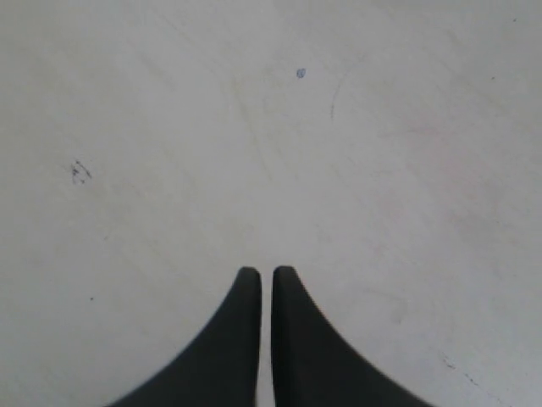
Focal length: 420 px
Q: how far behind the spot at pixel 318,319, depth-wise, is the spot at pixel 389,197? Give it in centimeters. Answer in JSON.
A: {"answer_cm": 12.8}
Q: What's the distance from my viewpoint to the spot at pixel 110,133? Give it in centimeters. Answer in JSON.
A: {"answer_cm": 21.8}
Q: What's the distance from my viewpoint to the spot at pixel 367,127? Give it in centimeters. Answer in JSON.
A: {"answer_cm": 21.0}
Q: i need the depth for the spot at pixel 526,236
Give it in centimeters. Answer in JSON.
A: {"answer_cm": 21.6}
